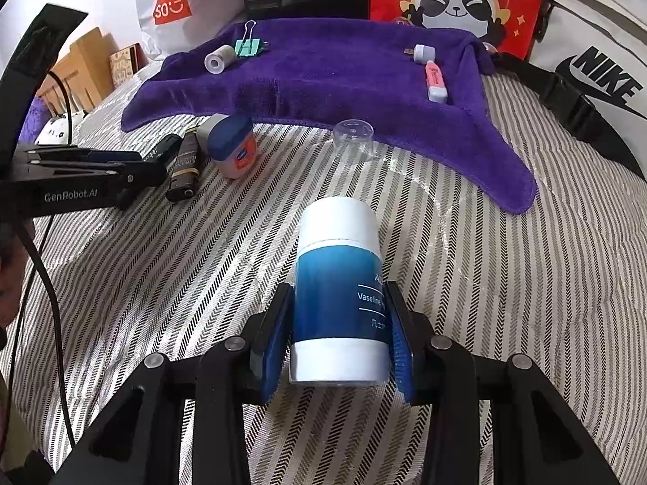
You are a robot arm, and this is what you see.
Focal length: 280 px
Q1. Across, is the blue-and-white Vaseline bottle seen at (339, 338) bigger than 6 centimetres? (yes/no)
A1. No.

Q2. Identify the one closer to the camera: the small white cap seen at (334, 221) or the blue-and-white Vaseline bottle seen at (339, 338).
A2. blue-and-white Vaseline bottle

